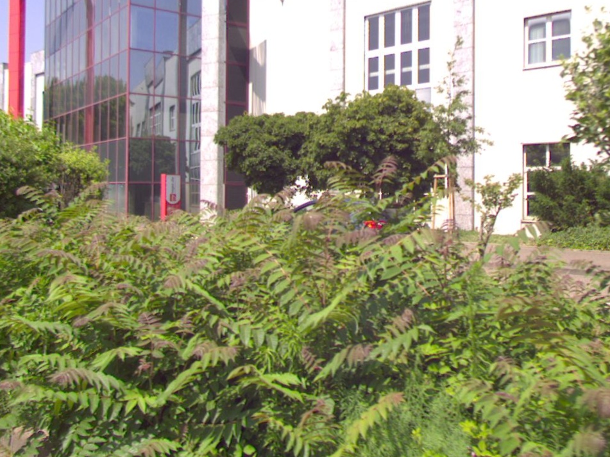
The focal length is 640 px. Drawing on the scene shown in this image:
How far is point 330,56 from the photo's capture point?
32148 millimetres

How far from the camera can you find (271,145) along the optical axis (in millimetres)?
26009

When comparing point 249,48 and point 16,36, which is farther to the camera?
point 16,36

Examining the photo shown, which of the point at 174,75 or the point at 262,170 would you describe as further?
the point at 174,75

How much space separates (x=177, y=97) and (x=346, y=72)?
373 inches

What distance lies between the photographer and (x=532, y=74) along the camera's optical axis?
80.4 feet

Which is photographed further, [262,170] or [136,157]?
[136,157]

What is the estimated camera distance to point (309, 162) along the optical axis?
2234 cm

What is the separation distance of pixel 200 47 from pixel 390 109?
15.2 metres

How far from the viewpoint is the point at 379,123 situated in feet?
69.7

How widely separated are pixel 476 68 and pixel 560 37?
3706 mm

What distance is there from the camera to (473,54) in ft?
86.5

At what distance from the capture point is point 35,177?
7.75m

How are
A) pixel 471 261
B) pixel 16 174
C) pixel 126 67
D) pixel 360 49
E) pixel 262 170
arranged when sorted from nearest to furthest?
pixel 16 174
pixel 471 261
pixel 262 170
pixel 360 49
pixel 126 67

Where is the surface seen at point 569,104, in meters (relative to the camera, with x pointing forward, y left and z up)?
(23.52, -10.12, 4.57)

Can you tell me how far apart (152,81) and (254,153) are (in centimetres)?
1138

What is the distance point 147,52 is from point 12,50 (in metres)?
15.6

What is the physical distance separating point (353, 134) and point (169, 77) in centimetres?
1673

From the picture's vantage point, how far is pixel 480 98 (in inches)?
1032

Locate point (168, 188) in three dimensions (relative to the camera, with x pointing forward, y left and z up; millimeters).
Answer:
(28619, 5982, 1776)

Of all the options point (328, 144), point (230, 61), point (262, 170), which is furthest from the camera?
point (230, 61)

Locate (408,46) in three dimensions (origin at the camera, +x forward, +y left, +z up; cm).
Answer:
(2897, -480, 823)

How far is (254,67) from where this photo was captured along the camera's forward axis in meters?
36.7
